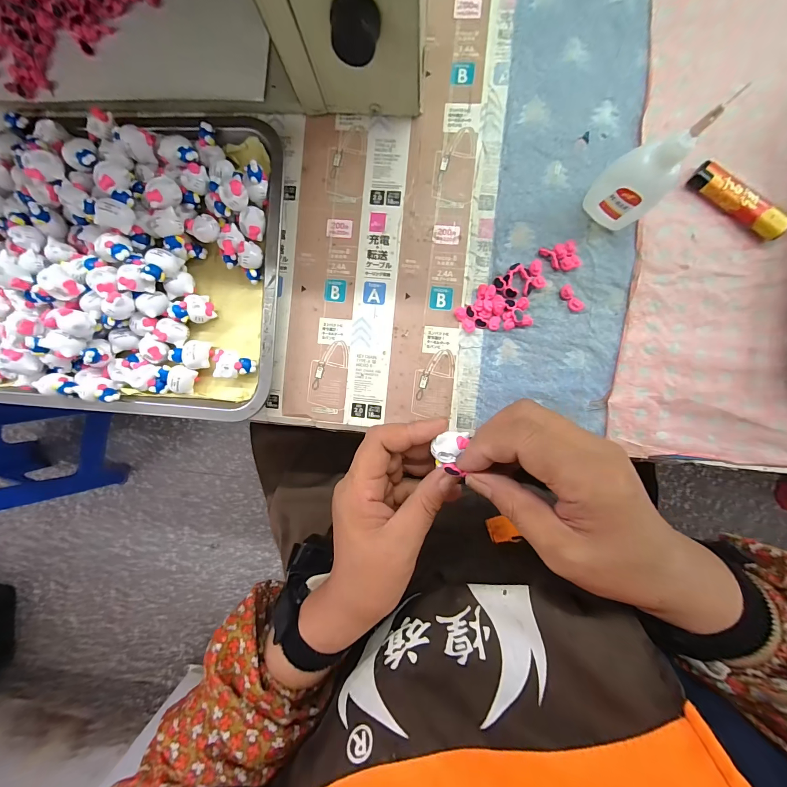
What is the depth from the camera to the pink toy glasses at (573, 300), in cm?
28.1
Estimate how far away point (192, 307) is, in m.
0.29
